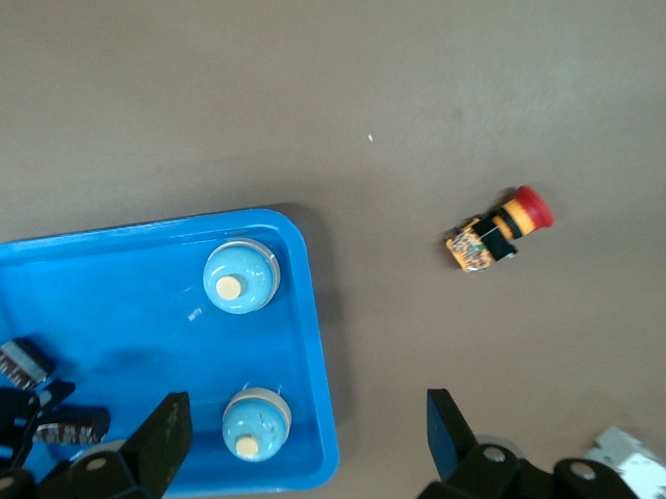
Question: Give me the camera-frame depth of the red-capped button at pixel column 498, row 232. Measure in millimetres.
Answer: 306 millimetres

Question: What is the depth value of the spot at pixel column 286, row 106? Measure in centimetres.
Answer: 32.5 centimetres

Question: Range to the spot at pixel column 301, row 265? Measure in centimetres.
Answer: 32.2 centimetres

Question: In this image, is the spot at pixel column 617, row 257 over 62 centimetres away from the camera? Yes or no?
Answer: no

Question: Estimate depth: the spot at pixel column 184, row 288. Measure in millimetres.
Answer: 367 millimetres

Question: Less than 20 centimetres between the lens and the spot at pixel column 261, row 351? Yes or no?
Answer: no

